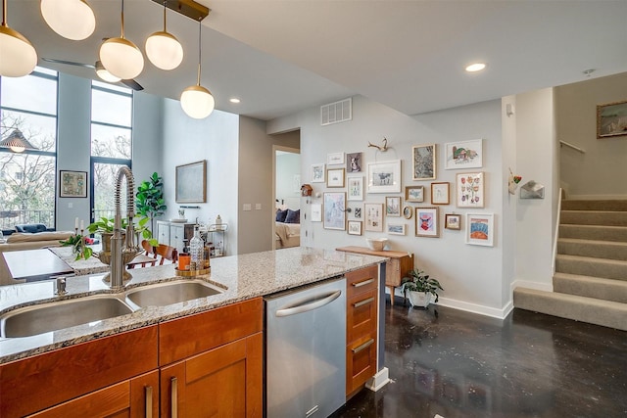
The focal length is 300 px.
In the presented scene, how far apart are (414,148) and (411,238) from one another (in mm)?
1173

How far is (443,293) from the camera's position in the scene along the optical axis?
3.75 meters

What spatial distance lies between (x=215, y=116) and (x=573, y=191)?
6.82m

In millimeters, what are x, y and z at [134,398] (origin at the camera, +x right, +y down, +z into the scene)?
(-594, 632, 1007)

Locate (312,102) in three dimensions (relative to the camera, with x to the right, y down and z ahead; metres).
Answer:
(-0.02, -1.67, 4.73)

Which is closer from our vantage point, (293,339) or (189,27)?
(293,339)

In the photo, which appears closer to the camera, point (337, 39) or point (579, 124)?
point (337, 39)

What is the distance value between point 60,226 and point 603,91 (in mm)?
11291

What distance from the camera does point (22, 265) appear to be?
2.51m

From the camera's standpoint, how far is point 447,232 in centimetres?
370

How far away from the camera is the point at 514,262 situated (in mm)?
3920

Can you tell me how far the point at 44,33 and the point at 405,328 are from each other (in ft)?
14.0

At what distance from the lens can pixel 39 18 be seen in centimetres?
237

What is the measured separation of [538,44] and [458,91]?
3.09 feet

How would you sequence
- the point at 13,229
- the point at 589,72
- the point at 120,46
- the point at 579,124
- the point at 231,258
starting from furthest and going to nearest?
the point at 13,229 > the point at 579,124 > the point at 589,72 > the point at 231,258 > the point at 120,46

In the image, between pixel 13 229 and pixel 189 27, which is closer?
pixel 189 27

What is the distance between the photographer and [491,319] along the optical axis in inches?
130

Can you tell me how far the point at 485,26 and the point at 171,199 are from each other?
7432 millimetres

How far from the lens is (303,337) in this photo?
1543 mm

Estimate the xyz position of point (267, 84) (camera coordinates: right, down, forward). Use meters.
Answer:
(-0.59, -1.61, 3.92)

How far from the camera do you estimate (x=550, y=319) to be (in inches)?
131

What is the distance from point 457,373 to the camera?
2266mm

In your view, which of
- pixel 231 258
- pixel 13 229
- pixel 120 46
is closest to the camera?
pixel 120 46
